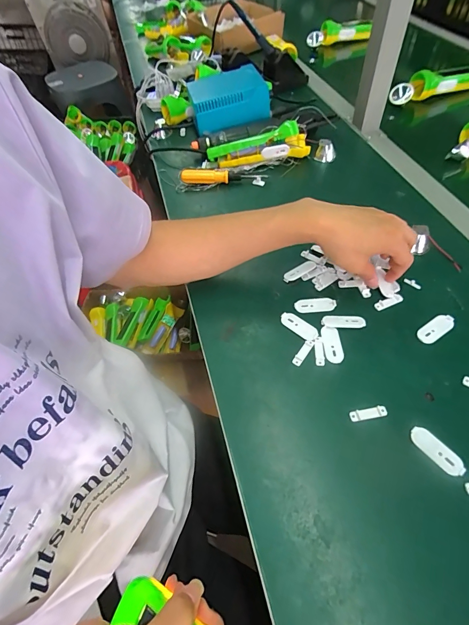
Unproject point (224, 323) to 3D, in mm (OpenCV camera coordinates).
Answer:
(-13, 14, 417)

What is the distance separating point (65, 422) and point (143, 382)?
0.537ft

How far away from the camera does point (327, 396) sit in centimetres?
35.3

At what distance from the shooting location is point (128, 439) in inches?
12.11

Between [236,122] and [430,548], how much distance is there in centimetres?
69.3

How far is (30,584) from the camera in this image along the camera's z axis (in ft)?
0.839

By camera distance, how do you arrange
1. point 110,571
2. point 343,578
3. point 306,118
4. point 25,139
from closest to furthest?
point 25,139, point 343,578, point 110,571, point 306,118

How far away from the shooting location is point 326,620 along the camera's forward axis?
0.252 meters

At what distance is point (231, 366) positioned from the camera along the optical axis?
38.5 centimetres

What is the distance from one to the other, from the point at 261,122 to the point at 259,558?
670 mm

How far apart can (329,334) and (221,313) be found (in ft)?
0.447

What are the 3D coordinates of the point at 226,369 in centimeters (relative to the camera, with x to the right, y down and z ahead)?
(-0.9, 6.6, 38.3)

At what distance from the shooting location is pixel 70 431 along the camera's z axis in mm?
252

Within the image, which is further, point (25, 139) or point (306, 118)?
point (306, 118)

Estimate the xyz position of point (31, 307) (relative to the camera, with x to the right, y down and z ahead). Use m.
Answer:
(-0.142, -0.004, 0.231)

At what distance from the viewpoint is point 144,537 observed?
386 millimetres

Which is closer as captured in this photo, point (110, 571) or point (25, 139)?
point (25, 139)

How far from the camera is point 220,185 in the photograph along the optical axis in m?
0.583

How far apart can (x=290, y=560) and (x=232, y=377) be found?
0.573ft

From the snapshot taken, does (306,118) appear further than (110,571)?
Yes

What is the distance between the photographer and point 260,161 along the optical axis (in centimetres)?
59.9

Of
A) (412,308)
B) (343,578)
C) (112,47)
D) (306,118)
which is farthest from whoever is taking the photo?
(112,47)

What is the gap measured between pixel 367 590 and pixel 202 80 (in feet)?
2.710
